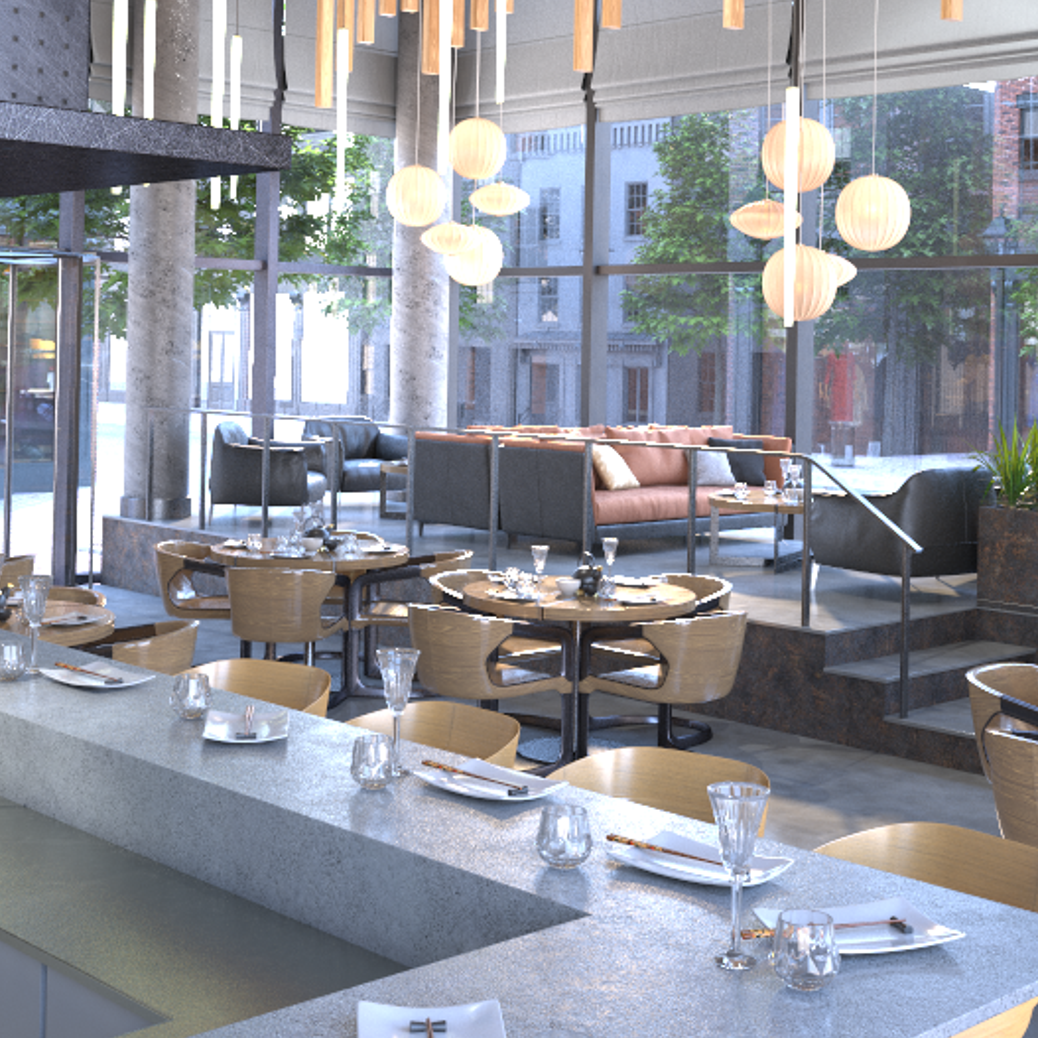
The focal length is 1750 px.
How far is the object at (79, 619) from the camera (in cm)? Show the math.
Edge pixels: (41, 620), (109, 616)
True size ≈ 27.3 cm
Size in the image = √((109 − 41)² + (620 − 616)²) = 68 px
Depth = focal length × true size / size in the image = 1750 × 27.3 / 68 = 702.6 cm
